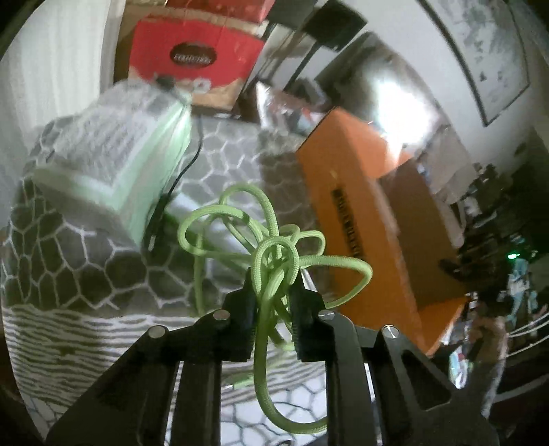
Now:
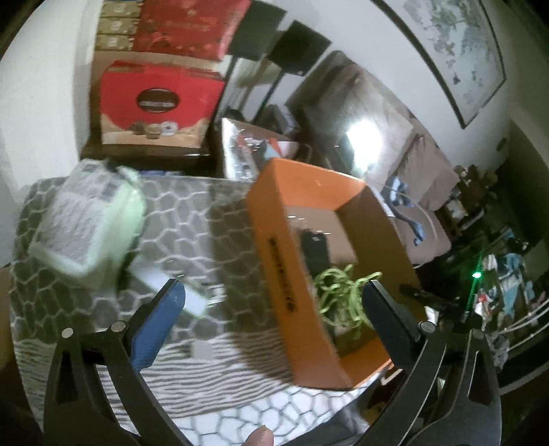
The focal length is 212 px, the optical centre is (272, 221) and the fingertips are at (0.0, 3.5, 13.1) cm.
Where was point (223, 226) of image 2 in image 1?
[276, 175]
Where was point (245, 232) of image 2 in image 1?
[298, 185]
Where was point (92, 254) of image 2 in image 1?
[128, 173]
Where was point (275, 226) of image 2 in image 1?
[342, 174]
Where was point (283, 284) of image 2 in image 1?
[349, 238]
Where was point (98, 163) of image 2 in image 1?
[142, 81]
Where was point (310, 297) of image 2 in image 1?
[390, 247]
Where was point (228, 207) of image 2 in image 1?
[280, 156]
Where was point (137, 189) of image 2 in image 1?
[188, 115]
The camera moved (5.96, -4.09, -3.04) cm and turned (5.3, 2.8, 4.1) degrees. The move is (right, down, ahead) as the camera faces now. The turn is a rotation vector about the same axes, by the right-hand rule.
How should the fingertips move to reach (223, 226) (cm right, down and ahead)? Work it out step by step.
In image 1: (276, 175)
Lens distortion: small
Corrected for the turn = (276, 175) rotated by (-5.3, -2.8, -4.1) degrees = (263, 195)
Disparity in x = 263 - 223 = 40 px
Pixels from centre = 263 - 272 = -9 px
Depth = (focal length · move right - pixels from centre · move ahead) / disparity = (212 · 5.96 - (-9) · (-3.04)) / 40 = (1263.52 - 27.36) / 40 = 1236.16 / 40 = 30.9 cm
Right of the camera ≈ -7.3 cm
Down from the camera ≈ 0.8 cm
From the fingertips = (right, down, depth) - fingertips = (-7.3, 0.8, 30.9) - (0.0, 3.5, 13.1) = (-7.3, -2.7, 17.8) cm
If I closed now, would that point be between the fingertips? no
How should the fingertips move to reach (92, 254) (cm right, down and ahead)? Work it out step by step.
In image 1: (128, 173)
Lens distortion: too large to triangulate
Depth by eye ≈ 12.9 cm
Right of the camera ≈ -15.1 cm
Down from the camera ≈ 2.7 cm
From the fingertips = (right, down, depth) - fingertips = (-15.1, 2.7, 12.9) - (0.0, 3.5, 13.1) = (-15.1, -0.8, -0.2) cm
If I closed now, would that point be between the fingertips? no
